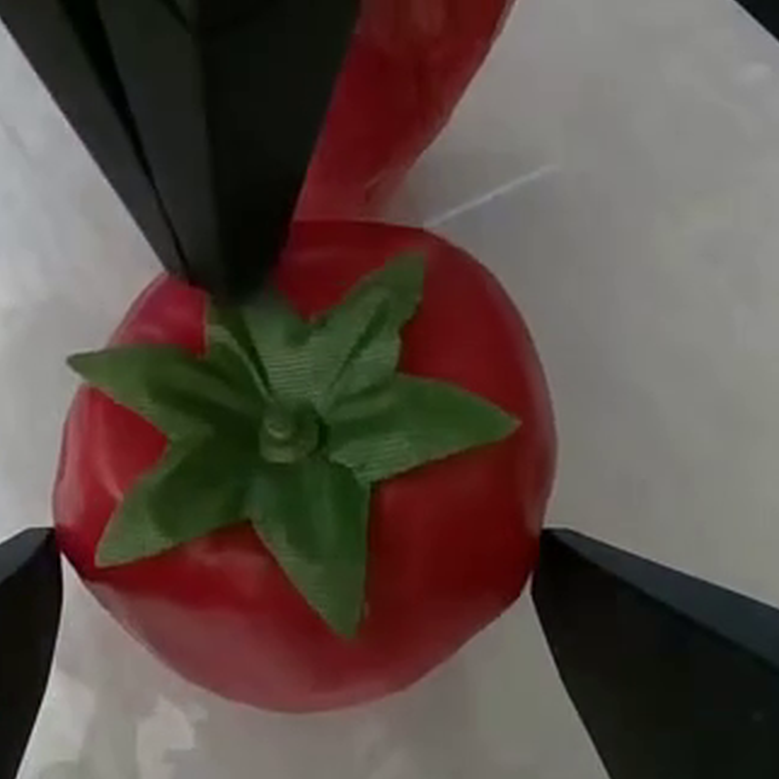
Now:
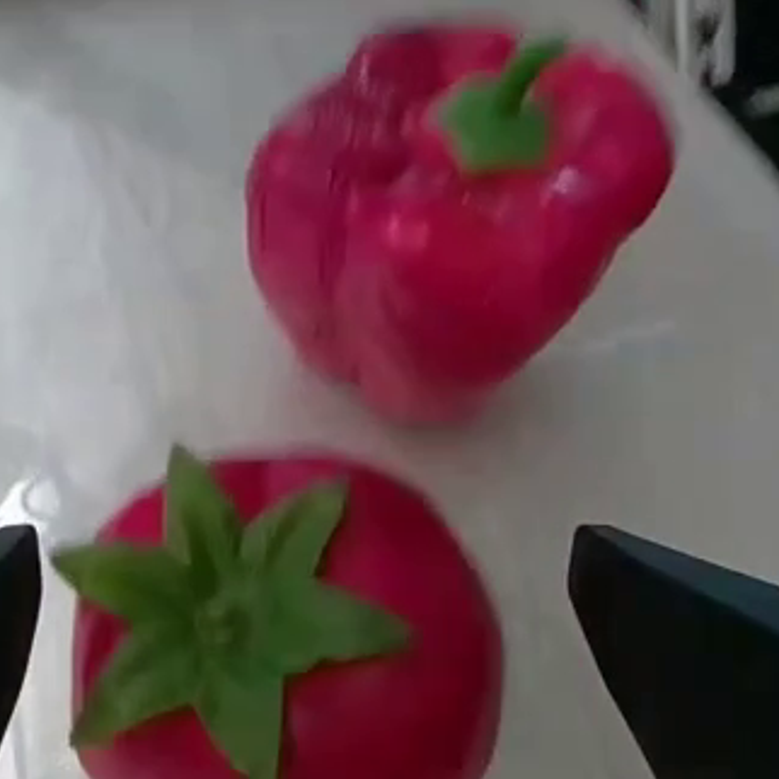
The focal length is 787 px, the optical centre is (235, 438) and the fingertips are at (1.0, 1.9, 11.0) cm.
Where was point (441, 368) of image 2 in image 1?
[345, 147]
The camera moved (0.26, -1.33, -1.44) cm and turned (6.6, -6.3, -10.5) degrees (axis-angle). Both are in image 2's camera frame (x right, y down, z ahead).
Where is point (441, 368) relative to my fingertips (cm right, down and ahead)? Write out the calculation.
In image 1: (345, 147)
Lens distortion: small
Without the rotation = (345, 147) rotated by (-6.6, 6.3, 10.5) degrees = (472, 272)
Parallax in y = 272 − 368 = -96 px
Pixels from centre = 272 − 438 = -166 px
Depth = (focal length × move down − pixels from centre × move ahead) ÷ parallax = (787 × (-1.33) − (-166) × (-1.44)) ÷ (-96) = (-1046.71 − 239.04) ÷ (-96) = -1285.75 ÷ (-96) = 13.4 cm
Right of the camera = (x − centre x) × depth ÷ focal length = (441 − 235) × 13.4 ÷ 787 = 3.5 cm
Down from the camera = (y − centre y) × depth ÷ focal length = (368 − 438) × 13.4 ÷ 787 = -1.2 cm
From the fingertips = (right, down, depth) − fingertips = (3.5, -1.2, 13.4) − (1.0, 1.9, 11.0) = (2.5, -3.1, 2.4) cm
Would the fingertips close on that exact spot? no
